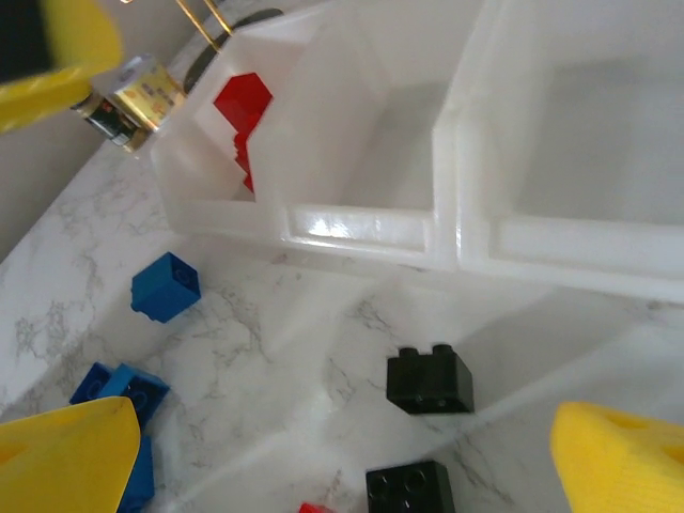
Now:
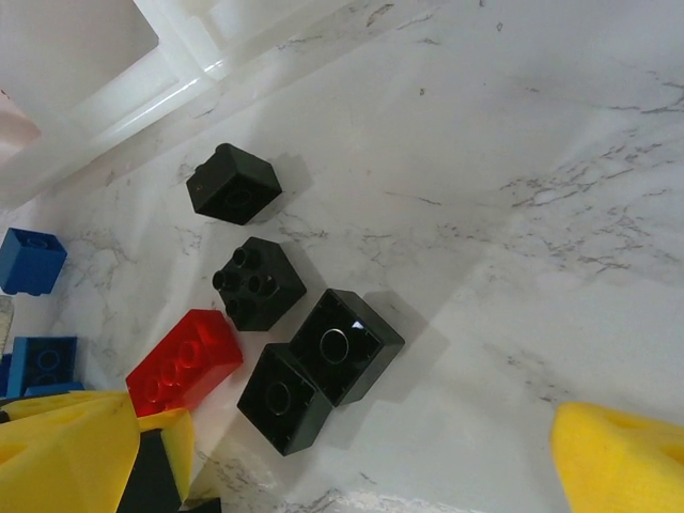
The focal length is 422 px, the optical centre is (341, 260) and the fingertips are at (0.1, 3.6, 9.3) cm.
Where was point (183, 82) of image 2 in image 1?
[426, 253]
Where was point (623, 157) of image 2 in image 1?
out of view
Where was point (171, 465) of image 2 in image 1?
out of view
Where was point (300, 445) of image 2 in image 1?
out of view
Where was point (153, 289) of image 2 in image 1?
[276, 404]
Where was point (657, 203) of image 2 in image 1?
out of view
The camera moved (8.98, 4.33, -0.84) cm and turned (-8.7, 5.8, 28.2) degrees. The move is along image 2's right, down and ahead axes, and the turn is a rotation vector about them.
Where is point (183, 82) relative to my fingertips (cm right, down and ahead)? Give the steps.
In image 1: (426, 253)
Lens distortion: small
With the camera's turn undone = (426, 253) rotated by (8.7, -5.8, -28.2) degrees = (356, 162)
Parallax in x = 356 - 183 = 173 px
Pixels from centre = 356 - 341 = 15 px
Depth = (focal length * move right - pixels from centre * move ahead) / parallax = (422 * 8.98 - 15 * (-0.84)) / 173 = (3789.56 - (-12.6)) / 173 = 3802.16 / 173 = 22.0 cm
Right of the camera = (x - centre x) * depth / focal length = (183 - 341) * 22.0 / 422 = -8.2 cm
Down from the camera = (y - centre y) * depth / focal length = (82 - 260) * 22.0 / 422 = -9.3 cm
From the fingertips = (right, down, depth) - fingertips = (-8.2, -9.3, 22.0) - (0.1, 3.6, 9.3) = (-8.3, -12.9, 12.7) cm
Would the fingertips close on that exact spot? no
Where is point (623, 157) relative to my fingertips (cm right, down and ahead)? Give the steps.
In image 1: out of view, so can't triangulate
Depth ~ 13.4 cm
Right of the camera = (x - centre x) * depth / focal length = (623 - 341) * 13.4 / 422 = 9.0 cm
Down from the camera = (y - centre y) * depth / focal length = (157 - 260) * 13.4 / 422 = -3.3 cm
From the fingertips = (right, down, depth) - fingertips = (9.0, -3.3, 13.4) - (0.1, 3.6, 9.3) = (8.9, -6.9, 4.1) cm
Would the fingertips close on that exact spot? no
